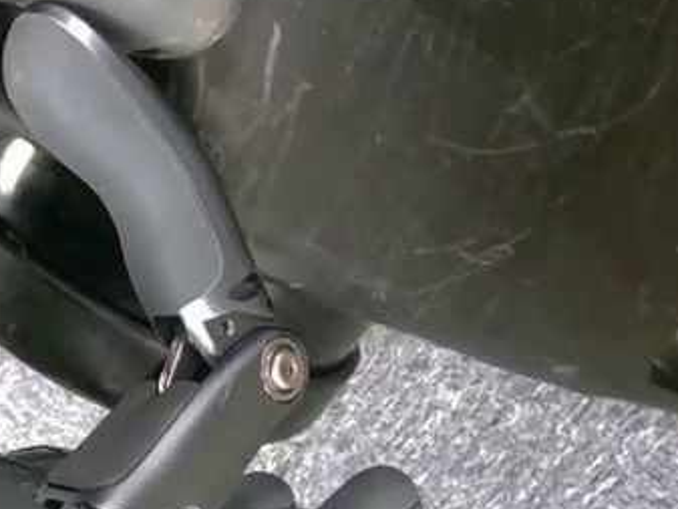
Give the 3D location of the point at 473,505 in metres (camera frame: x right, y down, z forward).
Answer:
(0.103, 0.195, 0.675)

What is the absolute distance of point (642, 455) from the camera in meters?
0.640

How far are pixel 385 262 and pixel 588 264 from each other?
46 millimetres

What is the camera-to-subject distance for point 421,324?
0.155 meters

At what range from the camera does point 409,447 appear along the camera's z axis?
69.7cm

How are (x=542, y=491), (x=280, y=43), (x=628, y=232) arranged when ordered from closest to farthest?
(x=280, y=43) → (x=628, y=232) → (x=542, y=491)

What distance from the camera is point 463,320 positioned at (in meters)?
0.158

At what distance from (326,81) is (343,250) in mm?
28

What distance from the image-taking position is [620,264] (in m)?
0.172

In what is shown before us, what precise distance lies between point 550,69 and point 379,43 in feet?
0.098

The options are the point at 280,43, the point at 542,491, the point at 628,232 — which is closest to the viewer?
the point at 280,43

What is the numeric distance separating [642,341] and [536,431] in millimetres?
497

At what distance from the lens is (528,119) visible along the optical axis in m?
0.139

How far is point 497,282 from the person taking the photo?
0.157 meters

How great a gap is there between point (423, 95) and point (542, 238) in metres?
0.041

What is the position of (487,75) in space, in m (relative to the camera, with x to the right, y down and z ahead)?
(0.021, -0.026, 0.131)

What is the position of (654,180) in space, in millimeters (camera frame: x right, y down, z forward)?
(55, -13, 162)

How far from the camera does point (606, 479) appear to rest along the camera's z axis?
64.6 centimetres

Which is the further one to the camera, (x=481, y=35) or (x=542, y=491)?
(x=542, y=491)

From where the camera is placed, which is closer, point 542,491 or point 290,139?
point 290,139

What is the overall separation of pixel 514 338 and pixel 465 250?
1.14 inches

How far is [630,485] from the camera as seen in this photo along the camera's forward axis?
64.0 cm
